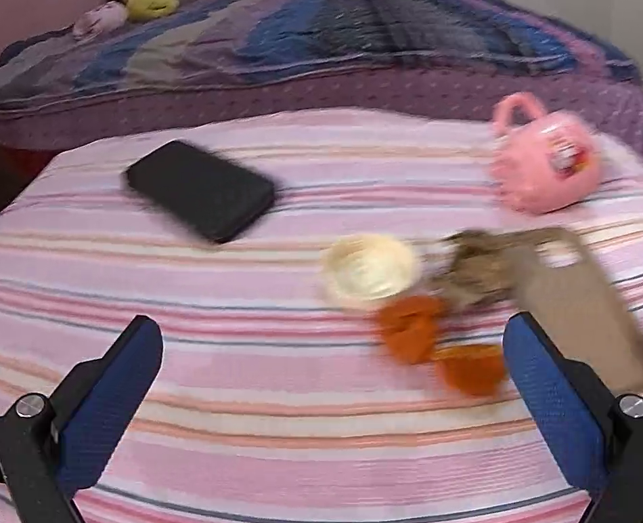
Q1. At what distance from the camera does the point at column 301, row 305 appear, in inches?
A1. About 10.2 in

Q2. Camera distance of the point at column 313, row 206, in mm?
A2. About 334 mm

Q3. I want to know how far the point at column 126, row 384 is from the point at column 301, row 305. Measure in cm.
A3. About 17.1 cm

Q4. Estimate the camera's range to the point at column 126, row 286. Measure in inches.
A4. About 10.8 in

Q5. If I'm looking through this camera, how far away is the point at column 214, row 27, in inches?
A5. About 39.3 in

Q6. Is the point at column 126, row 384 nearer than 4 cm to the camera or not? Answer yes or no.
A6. No

